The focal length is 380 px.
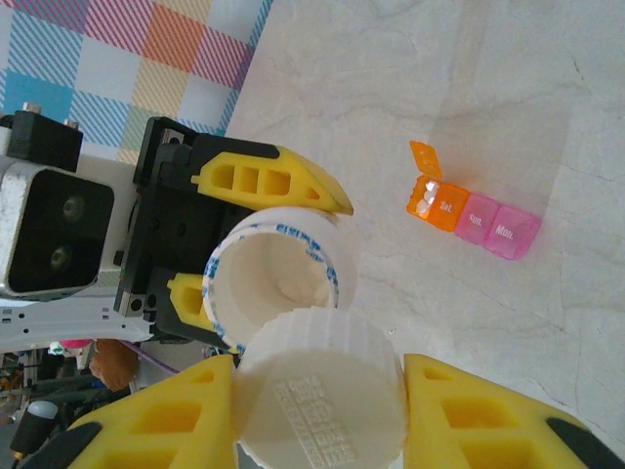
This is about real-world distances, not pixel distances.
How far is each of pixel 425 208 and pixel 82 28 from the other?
1.939 ft

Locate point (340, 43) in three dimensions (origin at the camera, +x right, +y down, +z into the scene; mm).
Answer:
(43, -254, 504)

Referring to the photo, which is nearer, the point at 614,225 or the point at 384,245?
the point at 614,225

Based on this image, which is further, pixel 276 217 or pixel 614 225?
pixel 614 225

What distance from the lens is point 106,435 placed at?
63 millimetres

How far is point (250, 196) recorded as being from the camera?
16.1 centimetres

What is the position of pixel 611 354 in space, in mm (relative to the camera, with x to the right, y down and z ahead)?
(209, 82, 262)

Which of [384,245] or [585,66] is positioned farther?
[384,245]

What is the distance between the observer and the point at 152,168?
0.185 m

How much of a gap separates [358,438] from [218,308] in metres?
0.051

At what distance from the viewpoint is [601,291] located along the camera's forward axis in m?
0.269

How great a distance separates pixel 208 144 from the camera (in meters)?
0.166

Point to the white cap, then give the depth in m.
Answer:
(322, 391), 0.080 m

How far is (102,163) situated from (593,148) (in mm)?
322

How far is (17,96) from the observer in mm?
596

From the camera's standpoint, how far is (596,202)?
0.276 m

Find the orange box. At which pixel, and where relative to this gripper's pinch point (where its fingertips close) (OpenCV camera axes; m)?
(437, 203), offset (0.116, -0.064, 0.257)

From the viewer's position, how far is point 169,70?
26.93 inches

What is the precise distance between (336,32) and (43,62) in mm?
454
